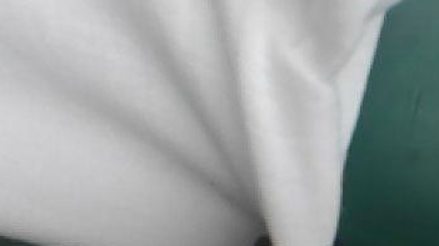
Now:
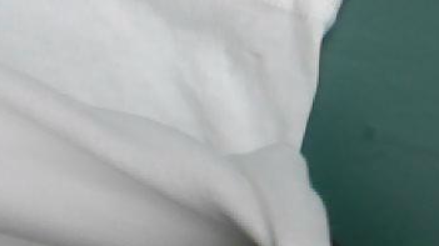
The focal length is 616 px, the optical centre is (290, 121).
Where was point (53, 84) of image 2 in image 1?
out of view
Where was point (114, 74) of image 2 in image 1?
out of view
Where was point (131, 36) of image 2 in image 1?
out of view
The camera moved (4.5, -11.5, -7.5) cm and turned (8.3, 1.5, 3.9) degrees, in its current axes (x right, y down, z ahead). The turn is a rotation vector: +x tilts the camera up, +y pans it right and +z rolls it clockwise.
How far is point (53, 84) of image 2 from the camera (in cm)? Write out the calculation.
Same point in image 1: out of view, so can't triangulate
Estimated depth ≈ 19.0 cm
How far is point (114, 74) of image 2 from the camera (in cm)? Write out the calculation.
Same point in image 1: out of view, so can't triangulate
Estimated depth ≈ 19.2 cm
